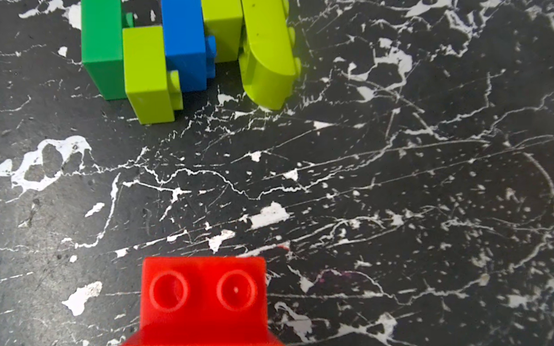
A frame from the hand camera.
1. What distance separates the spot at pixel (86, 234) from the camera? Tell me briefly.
I'd estimate 13.7 cm.
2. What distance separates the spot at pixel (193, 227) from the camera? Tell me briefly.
I'd estimate 14.9 cm.
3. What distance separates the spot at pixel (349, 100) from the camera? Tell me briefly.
I'd estimate 18.8 cm.
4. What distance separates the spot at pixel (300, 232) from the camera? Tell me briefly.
I'd estimate 16.0 cm.
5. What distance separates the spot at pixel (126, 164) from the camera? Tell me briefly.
I'd estimate 15.1 cm.
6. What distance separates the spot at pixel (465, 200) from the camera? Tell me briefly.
I'd estimate 18.4 cm.
